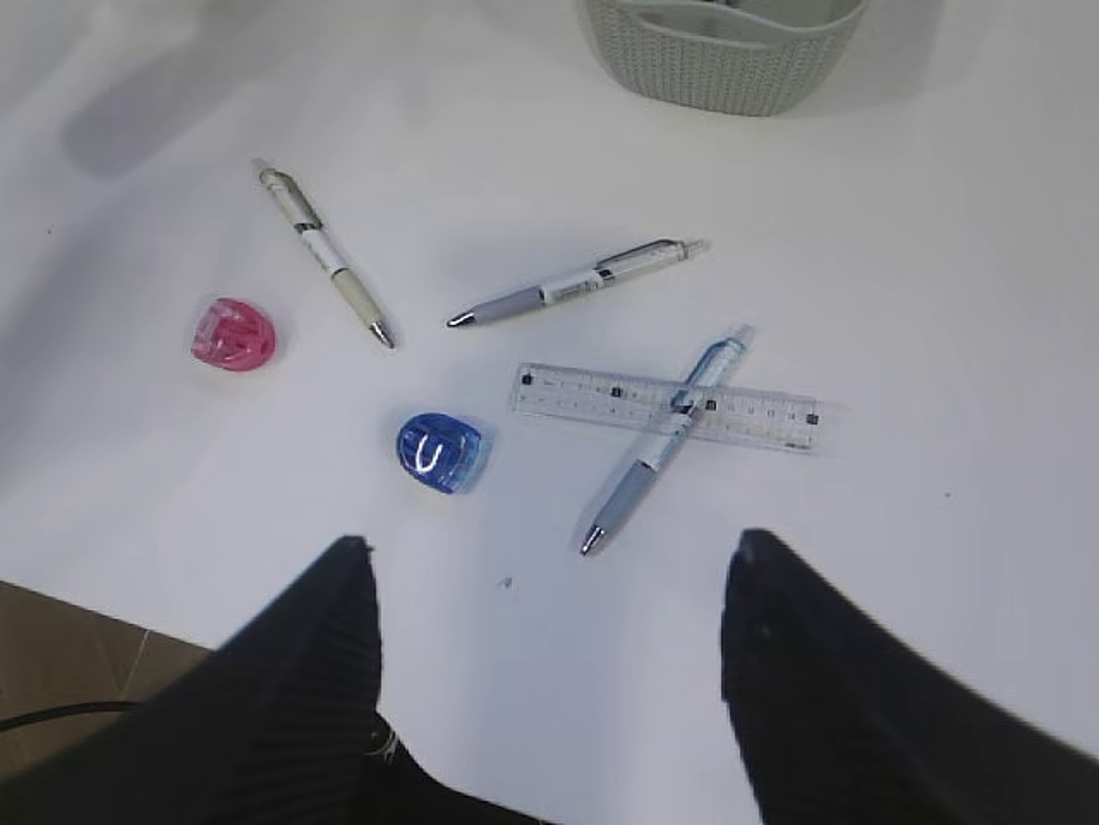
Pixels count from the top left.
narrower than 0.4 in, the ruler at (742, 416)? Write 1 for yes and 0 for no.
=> 0
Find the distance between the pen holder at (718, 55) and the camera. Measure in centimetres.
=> about 43.4 cm
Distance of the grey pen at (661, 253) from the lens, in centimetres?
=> about 46.4 cm
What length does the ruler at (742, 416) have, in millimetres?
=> about 161 mm
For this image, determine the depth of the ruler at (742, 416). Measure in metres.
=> about 0.435 m
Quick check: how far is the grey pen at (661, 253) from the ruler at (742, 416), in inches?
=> about 4.0 in
